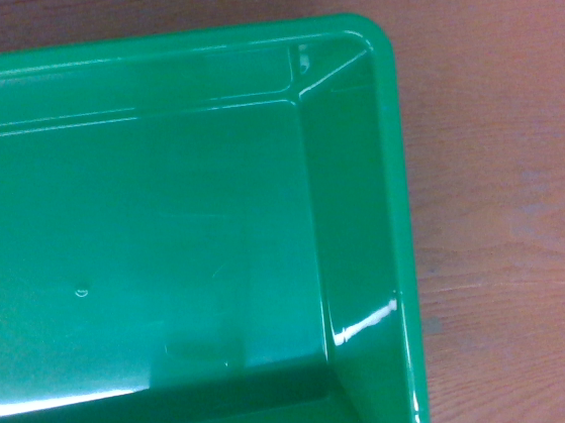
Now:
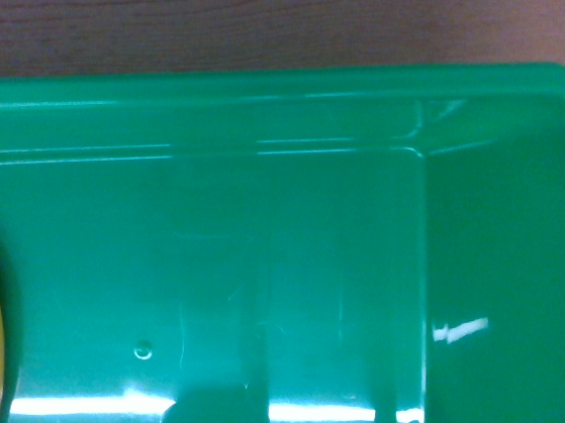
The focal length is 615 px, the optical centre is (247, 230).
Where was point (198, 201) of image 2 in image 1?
[114, 159]
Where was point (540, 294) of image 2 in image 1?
[368, 198]
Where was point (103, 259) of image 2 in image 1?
[38, 216]
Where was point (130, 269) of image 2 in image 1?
[62, 222]
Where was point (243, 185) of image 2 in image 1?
[150, 143]
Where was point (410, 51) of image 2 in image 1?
[279, 19]
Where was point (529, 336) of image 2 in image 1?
[367, 234]
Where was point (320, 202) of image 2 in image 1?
[218, 152]
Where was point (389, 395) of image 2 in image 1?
[293, 310]
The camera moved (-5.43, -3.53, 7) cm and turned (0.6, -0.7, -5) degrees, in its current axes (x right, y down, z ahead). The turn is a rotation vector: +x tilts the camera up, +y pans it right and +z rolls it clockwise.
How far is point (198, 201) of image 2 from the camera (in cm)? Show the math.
In image 1: (114, 159)
Lens distortion: small
Corrected for the turn = (114, 159) rotated by (-0.6, 0.7, 5) degrees = (128, 155)
Disparity in x = 128 - 198 = -70 px
Pixels from centre = 128 - 247 = -119 px
Depth = (focal length × move right - pixels from centre × move ahead) / disparity = (615 × (-5.43) - (-119) × 7) / (-70) = (-3339.45 - (-833)) / (-70) = -2506.45 / (-70) = 35.8 cm
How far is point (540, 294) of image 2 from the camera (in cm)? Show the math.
In image 1: (368, 198)
Lens distortion: small
Corrected for the turn = (368, 198) rotated by (-0.6, 0.7, 5) degrees = (378, 215)
Disparity in x = 378 - 540 = -162 px
Pixels from centre = 378 - 247 = 131 px
Depth = (focal length × move right - pixels from centre × move ahead) / disparity = (615 × (-5.43) - 131 × 7) / (-162) = (-3339.45 - 917) / (-162) = -4256.45 / (-162) = 26.3 cm
